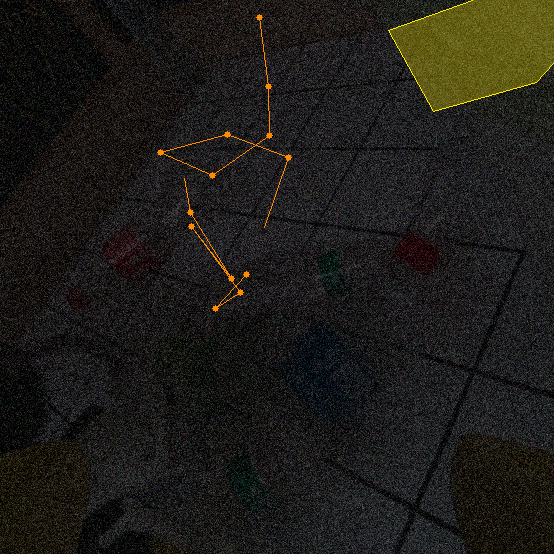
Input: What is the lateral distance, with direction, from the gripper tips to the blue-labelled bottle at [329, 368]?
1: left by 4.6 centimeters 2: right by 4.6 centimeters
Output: 2
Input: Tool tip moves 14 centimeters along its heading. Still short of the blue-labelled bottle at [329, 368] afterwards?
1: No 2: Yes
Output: 2
